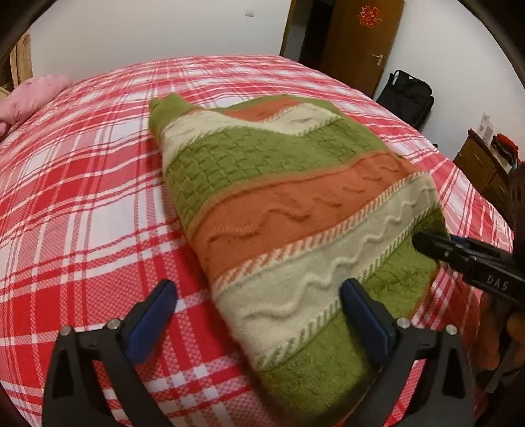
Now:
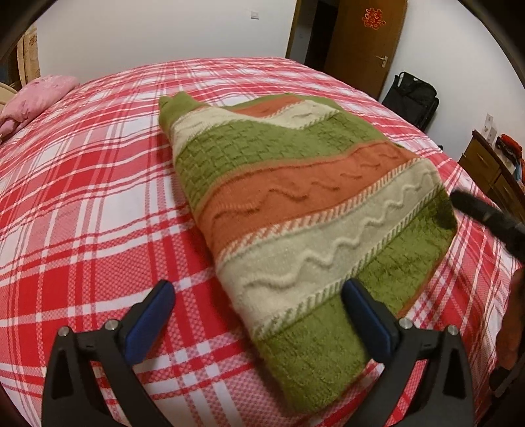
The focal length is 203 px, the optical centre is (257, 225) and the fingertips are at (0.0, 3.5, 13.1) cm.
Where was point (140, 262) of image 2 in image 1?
[131, 283]
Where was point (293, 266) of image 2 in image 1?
[294, 293]
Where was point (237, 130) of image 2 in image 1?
[232, 139]
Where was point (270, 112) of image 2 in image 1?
[266, 116]
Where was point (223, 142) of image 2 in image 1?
[218, 153]
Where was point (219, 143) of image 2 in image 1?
[213, 154]
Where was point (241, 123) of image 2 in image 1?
[237, 130]
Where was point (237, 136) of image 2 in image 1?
[232, 146]
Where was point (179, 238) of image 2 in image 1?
[171, 257]
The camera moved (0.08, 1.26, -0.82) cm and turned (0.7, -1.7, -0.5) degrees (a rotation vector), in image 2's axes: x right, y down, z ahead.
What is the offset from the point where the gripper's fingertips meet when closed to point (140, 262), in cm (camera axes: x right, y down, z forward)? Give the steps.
In image 1: (131, 283)
Lens distortion: too large to triangulate
Depth by eye ≈ 11.6 cm
Right of the camera ≈ -7.7 cm
Down from the camera ≈ 2.5 cm
From the fingertips = (right, down, depth) - fingertips = (-7.7, 2.5, 11.6) - (0.0, 3.5, 13.1) = (-7.7, -1.0, -1.5) cm
If I closed now, would that point be between the fingertips? no
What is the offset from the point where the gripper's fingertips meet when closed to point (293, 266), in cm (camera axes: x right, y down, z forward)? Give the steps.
In image 1: (294, 293)
Lens distortion: too large to triangulate
Depth by eye ≈ 9.1 cm
Right of the camera = (x - centre x) · depth / focal length = (293 - 257) · 9.1 / 203 = 1.6 cm
Down from the camera = (y - centre y) · depth / focal length = (266 - 225) · 9.1 / 203 = 1.8 cm
From the fingertips = (right, down, depth) - fingertips = (1.6, 1.8, 9.1) - (0.0, 3.5, 13.1) = (1.6, -1.7, -4.0) cm
If I closed now, would that point be between the fingertips? no
